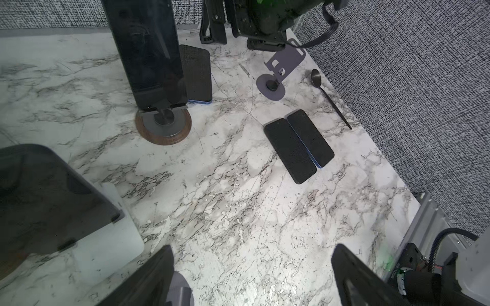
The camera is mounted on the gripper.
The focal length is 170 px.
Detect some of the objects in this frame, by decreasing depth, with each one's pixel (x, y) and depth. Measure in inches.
black spoon: [315, 76], 20.9 in
black smartphone: [321, 153], 16.8 in
black smartphone: [290, 149], 15.6 in
black smartphone: [196, 61], 15.5 in

